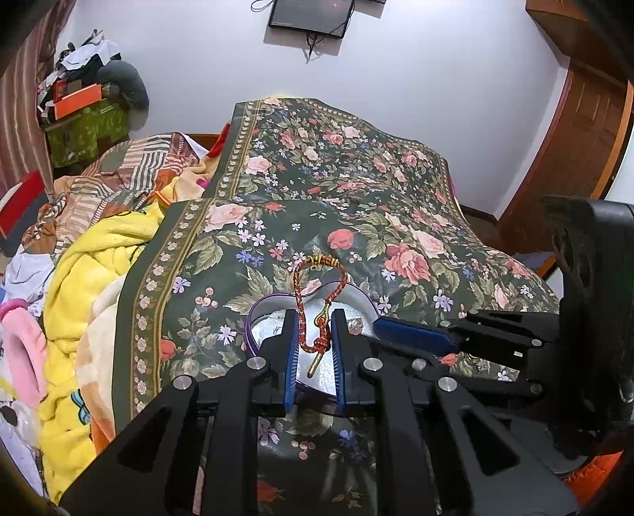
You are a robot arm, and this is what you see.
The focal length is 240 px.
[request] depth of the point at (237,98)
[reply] Around 113 cm.
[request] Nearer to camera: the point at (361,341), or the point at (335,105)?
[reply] The point at (361,341).
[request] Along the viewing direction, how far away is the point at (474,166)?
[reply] Around 158 cm.
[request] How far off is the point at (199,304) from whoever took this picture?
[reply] Around 18 cm.
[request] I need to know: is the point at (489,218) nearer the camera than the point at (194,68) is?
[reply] No.
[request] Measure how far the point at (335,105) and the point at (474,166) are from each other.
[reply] Around 122 cm.
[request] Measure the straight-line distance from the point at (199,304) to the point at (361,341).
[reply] Around 14 cm.
